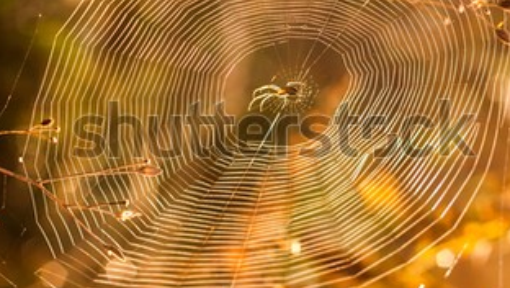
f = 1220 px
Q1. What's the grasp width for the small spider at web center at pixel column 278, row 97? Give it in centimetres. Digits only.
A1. 0.7

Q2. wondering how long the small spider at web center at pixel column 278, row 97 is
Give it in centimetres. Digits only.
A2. 1.6

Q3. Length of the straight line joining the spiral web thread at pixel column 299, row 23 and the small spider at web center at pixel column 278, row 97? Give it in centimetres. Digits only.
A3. 2.1

